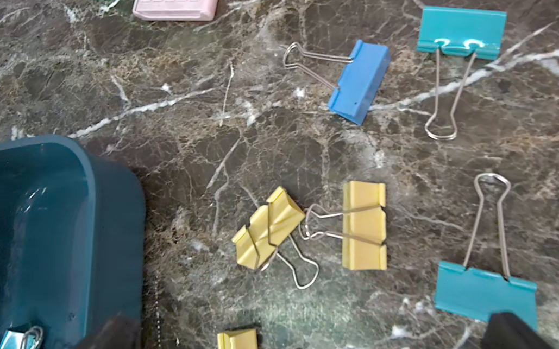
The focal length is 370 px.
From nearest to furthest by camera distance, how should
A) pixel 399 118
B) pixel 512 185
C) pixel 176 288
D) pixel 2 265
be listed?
pixel 512 185 < pixel 399 118 < pixel 176 288 < pixel 2 265

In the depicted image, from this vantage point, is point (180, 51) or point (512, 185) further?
point (180, 51)

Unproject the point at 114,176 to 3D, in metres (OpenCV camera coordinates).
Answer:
(-0.116, 0.000, 0.272)

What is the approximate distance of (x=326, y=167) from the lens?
0.855 ft

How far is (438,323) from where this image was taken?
0.224 meters

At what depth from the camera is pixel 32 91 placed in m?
0.383

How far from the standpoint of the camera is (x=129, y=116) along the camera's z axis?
0.332 m

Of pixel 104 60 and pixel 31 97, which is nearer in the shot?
pixel 104 60

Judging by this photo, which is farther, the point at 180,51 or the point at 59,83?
the point at 59,83

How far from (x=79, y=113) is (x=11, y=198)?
88mm

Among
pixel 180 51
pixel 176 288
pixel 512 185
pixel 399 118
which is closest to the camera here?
pixel 512 185

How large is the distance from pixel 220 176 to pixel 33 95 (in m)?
0.235

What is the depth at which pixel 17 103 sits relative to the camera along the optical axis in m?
0.388

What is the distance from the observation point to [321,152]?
10.36 inches

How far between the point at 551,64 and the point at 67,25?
432mm

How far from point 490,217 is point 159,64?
0.939 ft

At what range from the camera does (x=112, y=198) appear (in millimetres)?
264

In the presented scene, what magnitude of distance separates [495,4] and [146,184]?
29.4cm

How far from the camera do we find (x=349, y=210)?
9.02 inches

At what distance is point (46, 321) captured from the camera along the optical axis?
0.330 metres

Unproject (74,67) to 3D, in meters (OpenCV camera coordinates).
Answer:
(-0.202, -0.101, 0.367)

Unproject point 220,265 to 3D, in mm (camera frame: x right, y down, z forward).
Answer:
(-42, 60, 281)

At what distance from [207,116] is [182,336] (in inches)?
6.08
